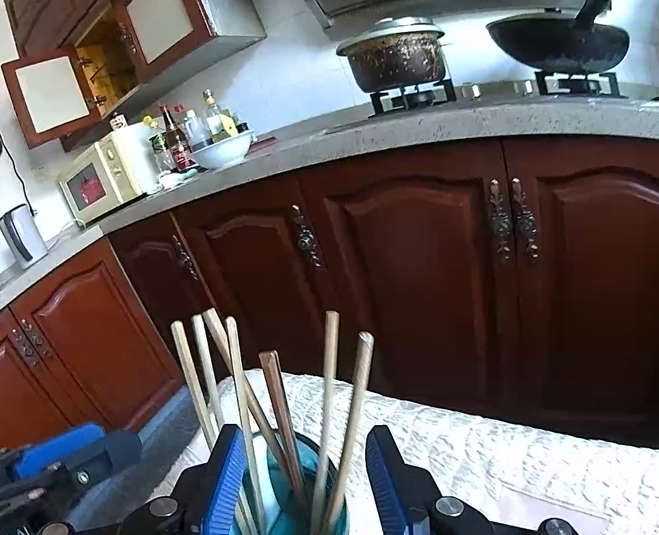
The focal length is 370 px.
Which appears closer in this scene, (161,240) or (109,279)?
(161,240)

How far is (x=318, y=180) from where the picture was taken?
0.710 m

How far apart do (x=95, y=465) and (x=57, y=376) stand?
110.2 cm

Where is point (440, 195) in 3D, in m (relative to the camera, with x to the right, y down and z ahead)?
(0.193, -0.131, 0.629)

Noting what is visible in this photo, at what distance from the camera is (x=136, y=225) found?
1012 millimetres

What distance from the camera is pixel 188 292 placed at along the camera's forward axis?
3.454 ft

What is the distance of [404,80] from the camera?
0.719 meters

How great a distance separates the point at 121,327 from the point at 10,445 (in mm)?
570

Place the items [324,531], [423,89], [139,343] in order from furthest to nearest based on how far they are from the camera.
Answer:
[139,343], [423,89], [324,531]

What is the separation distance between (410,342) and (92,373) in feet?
3.285

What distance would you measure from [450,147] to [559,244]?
24.5 centimetres

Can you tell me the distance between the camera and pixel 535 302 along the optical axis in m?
0.623

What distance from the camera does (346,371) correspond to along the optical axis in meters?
0.931

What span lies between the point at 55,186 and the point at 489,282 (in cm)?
176.9

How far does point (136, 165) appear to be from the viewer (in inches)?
47.70

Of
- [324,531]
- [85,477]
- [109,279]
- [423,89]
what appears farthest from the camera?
[109,279]

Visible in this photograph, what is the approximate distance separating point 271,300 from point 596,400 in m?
0.817

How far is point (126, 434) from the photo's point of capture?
14.4cm

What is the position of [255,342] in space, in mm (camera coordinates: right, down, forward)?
(-213, 212, 1041)

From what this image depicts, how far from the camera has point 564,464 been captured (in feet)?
0.724

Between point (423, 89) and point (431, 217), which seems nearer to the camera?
point (431, 217)

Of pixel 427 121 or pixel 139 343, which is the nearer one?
pixel 427 121

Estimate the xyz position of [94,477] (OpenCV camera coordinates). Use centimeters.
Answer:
(-10.1, 8.5, 11.7)
